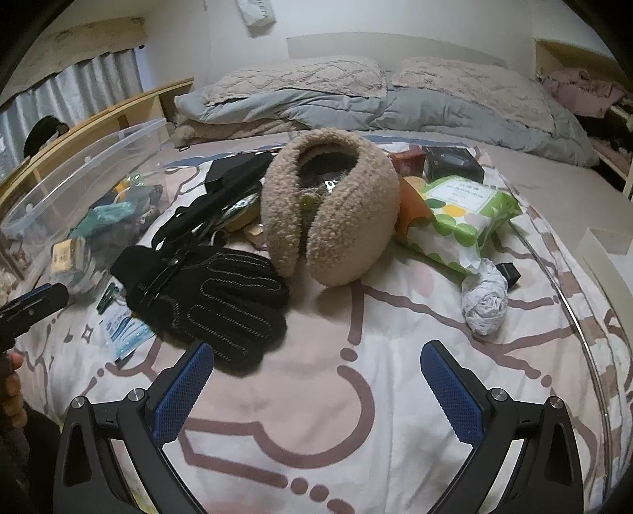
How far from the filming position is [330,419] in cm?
15.5

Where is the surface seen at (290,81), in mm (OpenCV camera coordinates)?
(-99, -661, 653)

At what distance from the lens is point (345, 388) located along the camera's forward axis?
17.3 cm

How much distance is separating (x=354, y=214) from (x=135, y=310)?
26.6 centimetres

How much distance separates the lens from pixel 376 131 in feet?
2.187

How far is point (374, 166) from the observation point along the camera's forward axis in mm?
193

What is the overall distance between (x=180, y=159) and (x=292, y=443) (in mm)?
881

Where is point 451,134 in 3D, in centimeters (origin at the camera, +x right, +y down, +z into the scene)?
(43.0, -44.5, 61.4)

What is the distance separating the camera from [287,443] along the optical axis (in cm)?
14.2

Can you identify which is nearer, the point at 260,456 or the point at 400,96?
the point at 260,456

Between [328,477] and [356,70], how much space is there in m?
0.960

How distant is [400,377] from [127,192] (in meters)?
0.524

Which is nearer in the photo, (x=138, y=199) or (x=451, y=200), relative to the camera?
(x=451, y=200)

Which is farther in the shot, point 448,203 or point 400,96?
point 400,96

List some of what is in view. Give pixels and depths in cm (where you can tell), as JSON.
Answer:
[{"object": "clear plastic bin", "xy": [79, 166]}, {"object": "grey quilt", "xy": [356, 103], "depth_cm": 64.0}, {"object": "black stitched glove", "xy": [206, 301], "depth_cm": 21.3}, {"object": "black strap bag", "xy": [222, 190], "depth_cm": 29.0}, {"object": "blue-white sachet", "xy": [123, 328], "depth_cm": 22.7}]

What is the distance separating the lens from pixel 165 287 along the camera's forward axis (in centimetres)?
23.3

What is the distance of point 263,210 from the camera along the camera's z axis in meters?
0.206

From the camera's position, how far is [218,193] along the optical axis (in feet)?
0.947
